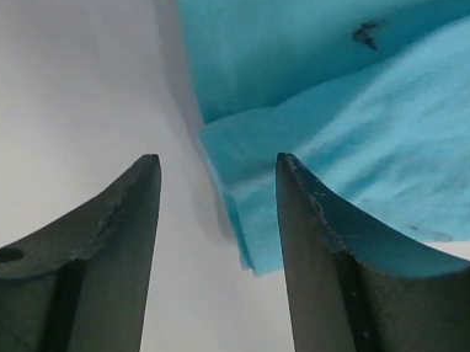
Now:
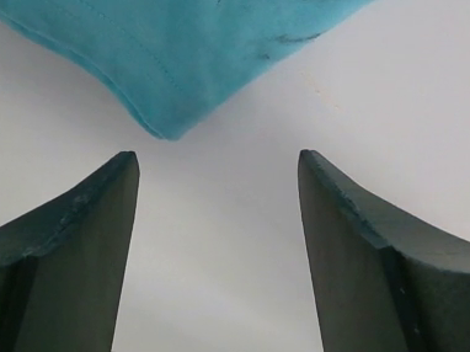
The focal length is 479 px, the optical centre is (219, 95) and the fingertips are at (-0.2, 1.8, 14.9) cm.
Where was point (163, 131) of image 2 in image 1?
[258, 268]
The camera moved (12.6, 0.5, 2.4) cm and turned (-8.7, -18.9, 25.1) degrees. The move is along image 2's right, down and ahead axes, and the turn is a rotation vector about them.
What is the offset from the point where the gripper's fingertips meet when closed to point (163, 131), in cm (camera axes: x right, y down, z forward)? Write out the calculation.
Same point in image 1: (258, 268)
Lens distortion: small
With the camera's turn undone = (258, 268) rotated by (8.7, 18.9, -25.1) degrees = (480, 135)
Parallax in x = 480 - 163 = 317 px
Pixels from centre = 480 - 219 = 261 px
Depth = (focal length * move right - pixels from centre * move ahead) / parallax = (479 * 12.6 - 261 * 2.4) / 317 = (6035.4 - 626.4) / 317 = 5409 / 317 = 17.1 cm
Right of the camera = (x - centre x) * depth / focal length = (163 - 219) * 17.1 / 479 = -2.0 cm
Down from the camera = (y - centre y) * depth / focal length = (131 - 95) * 17.1 / 479 = 1.3 cm
Offset = (right, down, depth) - fingertips = (-2.0, 1.3, 17.1) - (-0.2, 1.8, 14.9) = (-1.8, -0.5, 2.2) cm
Between the fingers? no
